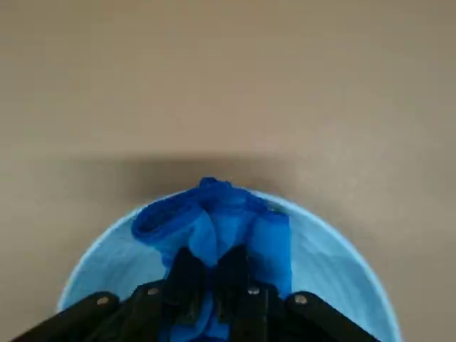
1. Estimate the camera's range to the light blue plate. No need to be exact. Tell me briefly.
Looks like 0.16 m.
